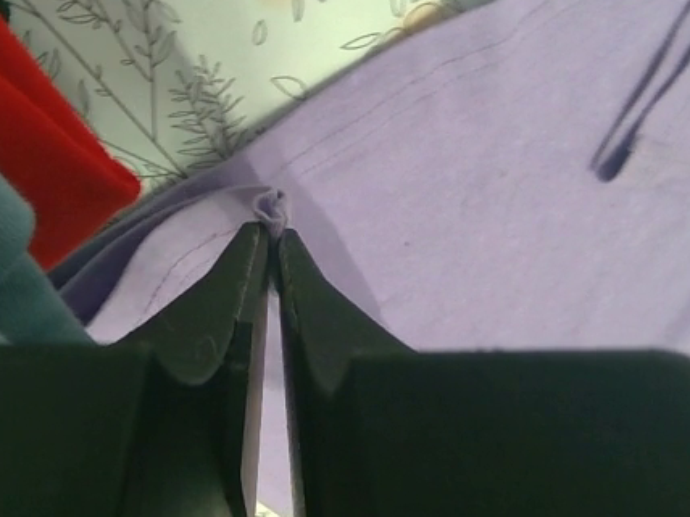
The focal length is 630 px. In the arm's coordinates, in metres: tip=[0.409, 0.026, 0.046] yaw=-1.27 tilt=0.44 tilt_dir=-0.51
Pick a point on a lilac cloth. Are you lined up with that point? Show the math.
Lilac cloth: at (639, 63)
Going straight down, the gripper lands at: (238, 182)
Gap right in the image: about 0.128 m
Gap up in the image: about 0.017 m
Image right, in the arm's axes = (cos(yaw), sin(yaw)) = (cos(-1.27), sin(-1.27)) = (0.296, -0.955)
Image up, in the arm's axes = (-sin(yaw), cos(yaw)) = (0.955, 0.296)
Move = gap right * image right + gap up * image up = 0.128 * (0.296, -0.955) + 0.017 * (0.955, 0.296) = (0.054, -0.117) m
New position = tip + move = (0.409, 0.026) + (0.054, -0.117) = (0.463, -0.091) m
Length of the move = sqrt(0.054^2 + (-0.117)^2) = 0.129 m
Lined up (within 0.02 m)? 0.129 >= 0.02, so no
